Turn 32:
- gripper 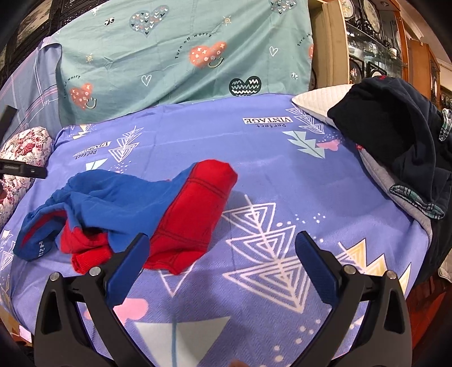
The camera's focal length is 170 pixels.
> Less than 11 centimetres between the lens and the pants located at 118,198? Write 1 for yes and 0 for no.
0
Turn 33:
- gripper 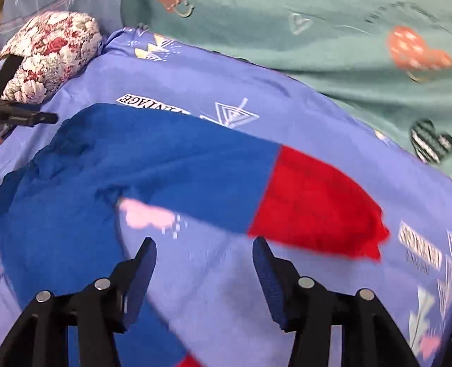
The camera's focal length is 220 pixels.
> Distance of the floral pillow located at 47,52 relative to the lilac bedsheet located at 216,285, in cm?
Around 70.5 centimetres.
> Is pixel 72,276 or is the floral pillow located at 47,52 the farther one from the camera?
The floral pillow located at 47,52.
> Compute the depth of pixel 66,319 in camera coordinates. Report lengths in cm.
Around 5.3 centimetres.
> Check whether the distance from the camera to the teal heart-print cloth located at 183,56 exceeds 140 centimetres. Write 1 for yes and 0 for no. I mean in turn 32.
0
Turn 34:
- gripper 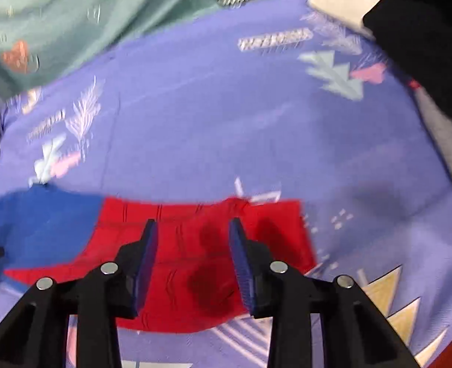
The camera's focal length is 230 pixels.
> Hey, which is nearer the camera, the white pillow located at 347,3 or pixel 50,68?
The white pillow located at 347,3.
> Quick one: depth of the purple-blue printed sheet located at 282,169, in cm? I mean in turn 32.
Around 36.6 centimetres.
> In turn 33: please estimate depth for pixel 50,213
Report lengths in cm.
Around 24.8 centimetres.
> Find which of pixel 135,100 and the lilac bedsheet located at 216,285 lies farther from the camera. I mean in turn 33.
Pixel 135,100.
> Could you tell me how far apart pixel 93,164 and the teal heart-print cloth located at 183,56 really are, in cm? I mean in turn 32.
Around 52.9 centimetres.
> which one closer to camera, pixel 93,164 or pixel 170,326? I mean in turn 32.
Pixel 170,326.
